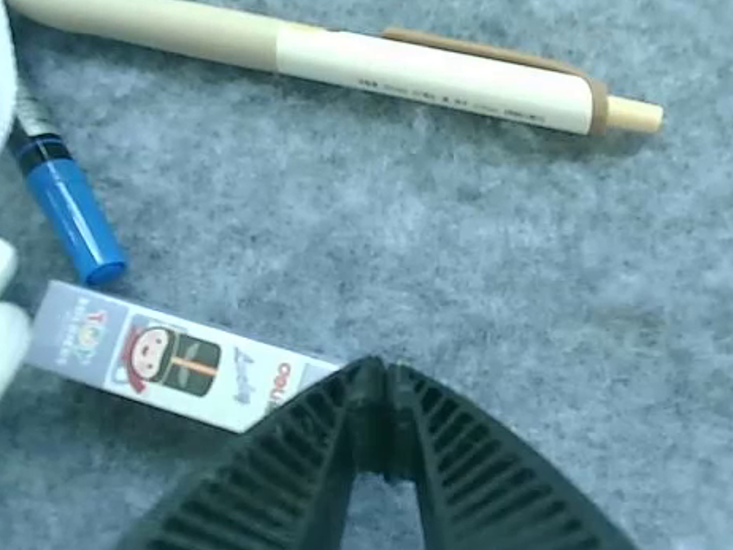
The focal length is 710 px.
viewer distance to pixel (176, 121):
15.6 cm
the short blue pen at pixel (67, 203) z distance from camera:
14.8 cm
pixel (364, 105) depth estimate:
15.0 cm
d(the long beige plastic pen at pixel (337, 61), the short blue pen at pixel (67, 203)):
6.0 cm
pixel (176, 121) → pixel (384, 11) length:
5.0 cm
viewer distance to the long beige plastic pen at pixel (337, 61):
14.3 cm
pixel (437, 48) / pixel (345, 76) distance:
2.0 cm
